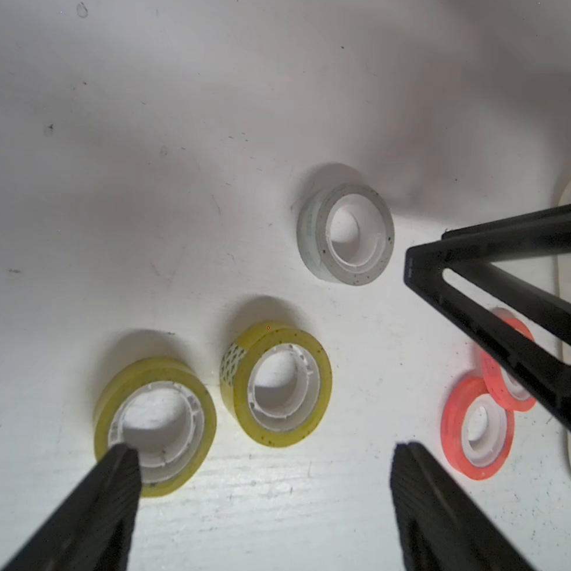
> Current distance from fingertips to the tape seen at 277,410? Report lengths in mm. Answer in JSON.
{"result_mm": 87}
